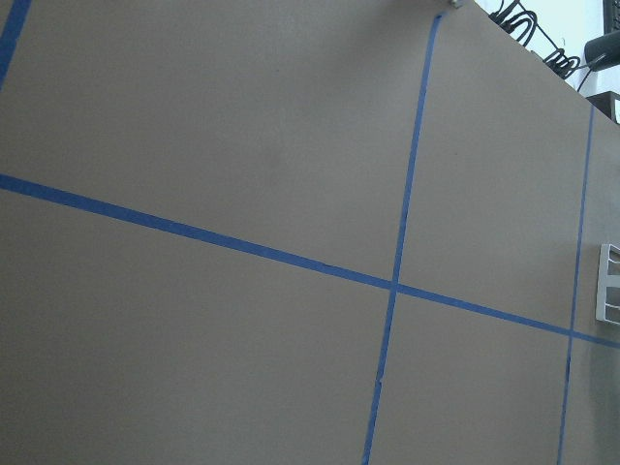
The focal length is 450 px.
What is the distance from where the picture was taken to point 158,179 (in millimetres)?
367

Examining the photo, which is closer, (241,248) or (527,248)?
(241,248)

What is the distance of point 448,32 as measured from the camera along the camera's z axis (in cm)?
57.4

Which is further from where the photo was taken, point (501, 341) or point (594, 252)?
point (594, 252)

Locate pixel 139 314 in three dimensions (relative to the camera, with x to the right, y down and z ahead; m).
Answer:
(-0.134, 0.062, 0.354)

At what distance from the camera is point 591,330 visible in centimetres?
74.8

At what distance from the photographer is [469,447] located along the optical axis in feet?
1.853

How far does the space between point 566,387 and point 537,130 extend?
0.400m

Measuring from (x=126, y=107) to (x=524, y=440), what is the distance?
0.653 meters

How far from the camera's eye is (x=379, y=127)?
1.650 feet

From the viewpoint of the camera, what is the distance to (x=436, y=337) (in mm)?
540

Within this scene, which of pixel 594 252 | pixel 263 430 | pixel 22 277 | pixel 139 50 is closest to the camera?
pixel 22 277

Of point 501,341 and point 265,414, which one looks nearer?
point 265,414

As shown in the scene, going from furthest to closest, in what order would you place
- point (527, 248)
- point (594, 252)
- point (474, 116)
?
point (594, 252) > point (527, 248) > point (474, 116)

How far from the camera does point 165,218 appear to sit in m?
0.369

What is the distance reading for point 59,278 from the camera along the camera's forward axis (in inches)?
12.79

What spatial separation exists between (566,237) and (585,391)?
0.254m

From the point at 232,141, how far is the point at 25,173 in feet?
0.535

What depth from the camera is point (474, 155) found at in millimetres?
595

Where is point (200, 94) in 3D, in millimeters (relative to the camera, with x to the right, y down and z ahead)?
(-95, -122, 389)

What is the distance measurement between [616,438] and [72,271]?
90.5cm

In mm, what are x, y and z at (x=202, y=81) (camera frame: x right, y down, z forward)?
(-94, -133, 391)

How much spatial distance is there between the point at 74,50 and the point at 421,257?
0.401 m
